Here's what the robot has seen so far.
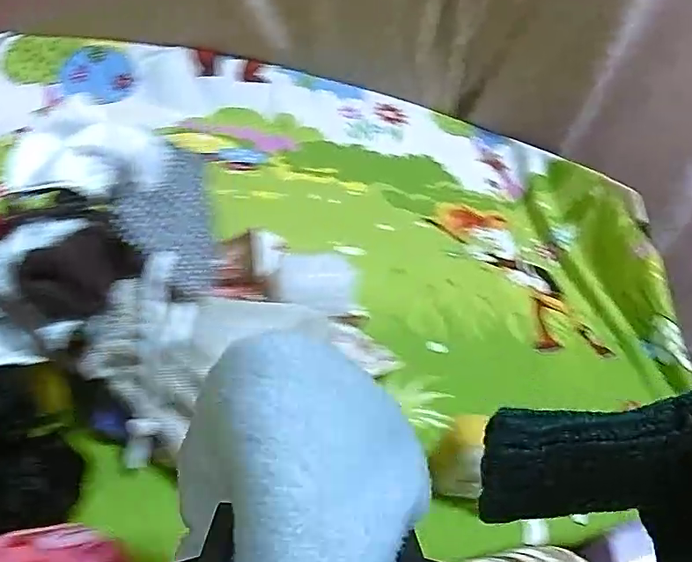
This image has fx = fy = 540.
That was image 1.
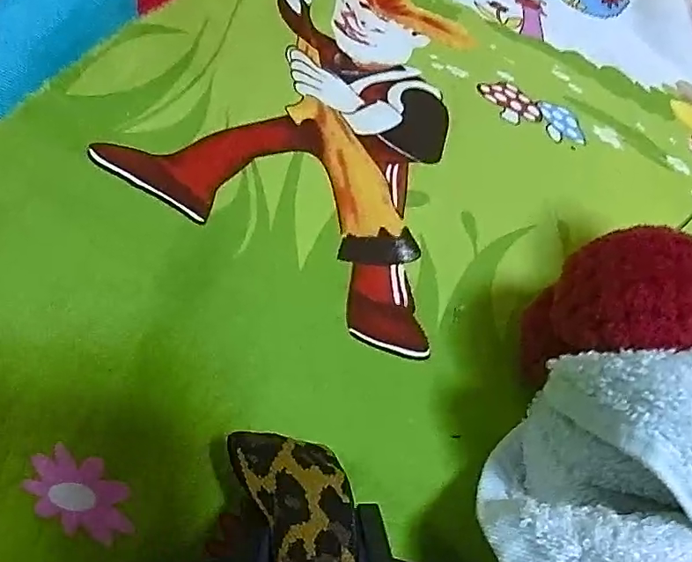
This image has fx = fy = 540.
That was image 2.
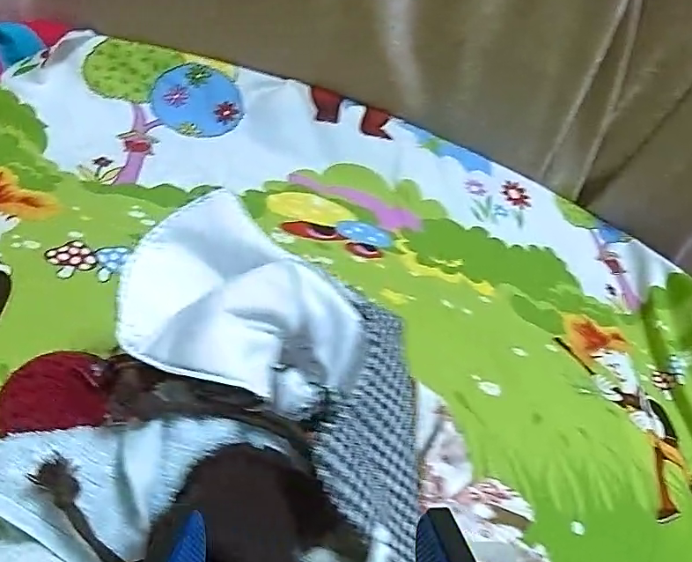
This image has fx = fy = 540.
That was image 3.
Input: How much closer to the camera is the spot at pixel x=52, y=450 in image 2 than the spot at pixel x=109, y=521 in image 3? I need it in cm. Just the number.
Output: 4.6
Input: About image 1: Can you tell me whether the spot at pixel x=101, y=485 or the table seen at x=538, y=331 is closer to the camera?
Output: spot at pixel x=101, y=485
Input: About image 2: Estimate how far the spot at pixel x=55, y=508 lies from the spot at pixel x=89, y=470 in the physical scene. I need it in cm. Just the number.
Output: 1.1
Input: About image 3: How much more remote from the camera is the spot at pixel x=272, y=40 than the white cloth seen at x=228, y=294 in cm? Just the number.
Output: 34.9
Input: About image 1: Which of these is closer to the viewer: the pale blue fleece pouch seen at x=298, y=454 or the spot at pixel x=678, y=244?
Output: pale blue fleece pouch seen at x=298, y=454
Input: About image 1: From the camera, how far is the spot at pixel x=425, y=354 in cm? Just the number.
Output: 39.7
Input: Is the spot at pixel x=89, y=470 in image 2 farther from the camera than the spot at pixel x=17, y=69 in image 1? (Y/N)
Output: N
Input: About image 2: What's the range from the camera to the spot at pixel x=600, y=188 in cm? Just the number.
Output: 24.9
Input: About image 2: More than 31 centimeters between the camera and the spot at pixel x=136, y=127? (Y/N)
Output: N
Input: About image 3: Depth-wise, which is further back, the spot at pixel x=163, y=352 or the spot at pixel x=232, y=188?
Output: spot at pixel x=232, y=188
